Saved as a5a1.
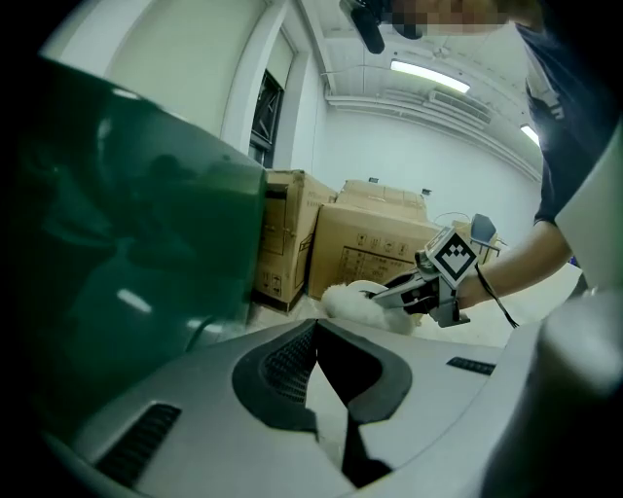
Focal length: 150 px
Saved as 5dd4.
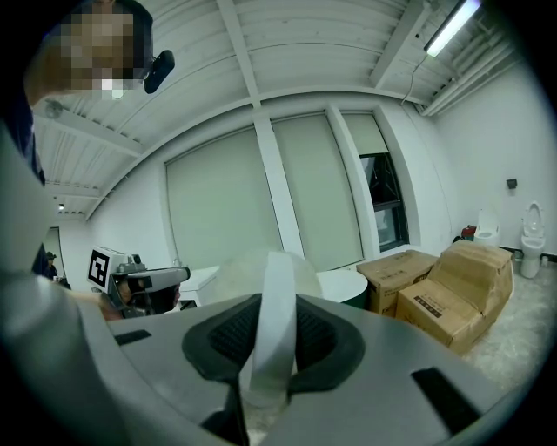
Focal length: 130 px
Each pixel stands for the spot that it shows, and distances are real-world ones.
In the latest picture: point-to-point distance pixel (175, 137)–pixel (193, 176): 2.3 ft
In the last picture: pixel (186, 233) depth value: 5.3 ft
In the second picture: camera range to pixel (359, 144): 4.9 ft
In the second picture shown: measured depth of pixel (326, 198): 5.0 ft
